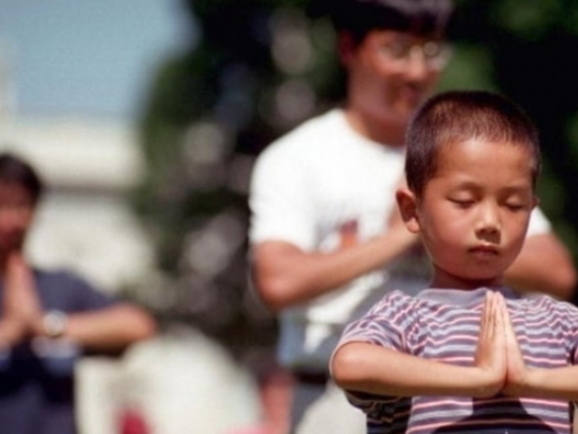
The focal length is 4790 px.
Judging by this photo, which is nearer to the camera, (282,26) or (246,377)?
(282,26)

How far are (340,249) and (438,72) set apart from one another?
2.96ft

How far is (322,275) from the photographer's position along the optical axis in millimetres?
12206

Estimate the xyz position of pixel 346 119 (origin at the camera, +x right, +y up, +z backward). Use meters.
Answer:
(0.16, 0.27, -13.09)

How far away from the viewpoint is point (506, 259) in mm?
9063

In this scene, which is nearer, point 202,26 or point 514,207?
point 514,207

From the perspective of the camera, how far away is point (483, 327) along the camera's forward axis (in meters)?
8.81

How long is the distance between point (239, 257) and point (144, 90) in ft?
14.5

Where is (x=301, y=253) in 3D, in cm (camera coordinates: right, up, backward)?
(3, -9, -1250)

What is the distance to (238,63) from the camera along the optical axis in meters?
64.0

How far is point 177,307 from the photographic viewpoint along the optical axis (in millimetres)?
71752

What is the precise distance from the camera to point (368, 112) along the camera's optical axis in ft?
42.6

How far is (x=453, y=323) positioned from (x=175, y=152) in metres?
58.1

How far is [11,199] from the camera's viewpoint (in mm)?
15762

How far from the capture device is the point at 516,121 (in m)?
9.29

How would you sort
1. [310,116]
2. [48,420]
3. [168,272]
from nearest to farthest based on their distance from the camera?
[48,420], [310,116], [168,272]

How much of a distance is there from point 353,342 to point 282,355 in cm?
420

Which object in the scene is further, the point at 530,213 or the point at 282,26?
the point at 282,26

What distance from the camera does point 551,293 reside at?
12.0m

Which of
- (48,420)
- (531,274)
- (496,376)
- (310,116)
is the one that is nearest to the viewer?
(496,376)

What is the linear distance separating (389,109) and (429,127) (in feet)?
11.7

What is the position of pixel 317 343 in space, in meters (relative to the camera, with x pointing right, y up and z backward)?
(0.08, -0.34, -12.70)

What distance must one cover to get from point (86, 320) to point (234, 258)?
56677 millimetres
